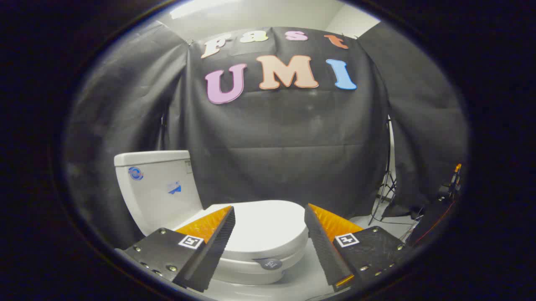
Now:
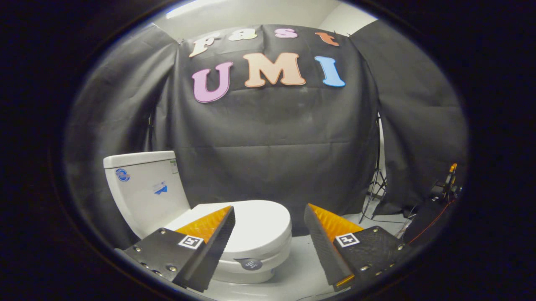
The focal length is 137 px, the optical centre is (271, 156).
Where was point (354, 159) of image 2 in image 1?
[365, 161]
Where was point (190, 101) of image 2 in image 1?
[204, 102]
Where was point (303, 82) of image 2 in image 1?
[316, 84]
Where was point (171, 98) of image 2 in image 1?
[184, 99]
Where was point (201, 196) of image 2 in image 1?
[214, 196]
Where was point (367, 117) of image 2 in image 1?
[377, 119]
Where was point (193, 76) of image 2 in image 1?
[206, 77]
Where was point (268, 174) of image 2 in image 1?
[282, 175]
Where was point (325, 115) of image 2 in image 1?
[338, 118]
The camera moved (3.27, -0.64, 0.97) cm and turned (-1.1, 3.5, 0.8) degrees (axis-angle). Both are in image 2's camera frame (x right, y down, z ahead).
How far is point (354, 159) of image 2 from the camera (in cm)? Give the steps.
In image 1: (365, 161)
Lens distortion: too large to triangulate
Depth ≈ 74.7 cm
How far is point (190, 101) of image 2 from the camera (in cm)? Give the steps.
In image 1: (204, 102)
Lens distortion: too large to triangulate
Depth ≈ 73.7 cm
